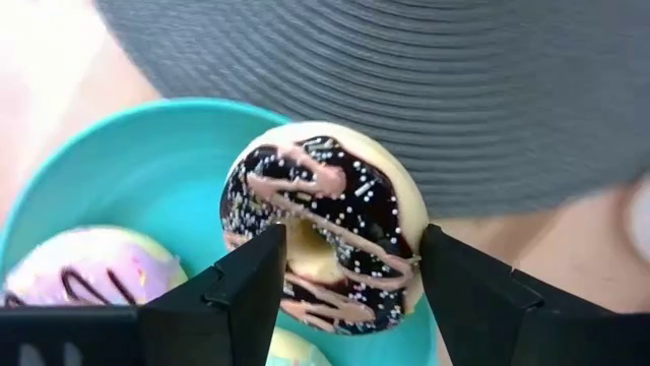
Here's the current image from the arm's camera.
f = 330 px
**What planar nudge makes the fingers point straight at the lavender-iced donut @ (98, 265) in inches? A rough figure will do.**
left by 4 inches, down by 1 inch

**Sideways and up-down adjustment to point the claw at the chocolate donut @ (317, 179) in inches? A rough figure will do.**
left by 1 inch, up by 1 inch

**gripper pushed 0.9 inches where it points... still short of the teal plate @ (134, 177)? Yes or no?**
yes

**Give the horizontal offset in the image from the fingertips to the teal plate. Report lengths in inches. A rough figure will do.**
left by 4 inches

